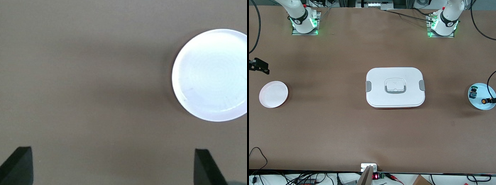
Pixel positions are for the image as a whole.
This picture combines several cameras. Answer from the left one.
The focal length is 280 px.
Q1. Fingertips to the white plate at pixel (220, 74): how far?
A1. 420 mm

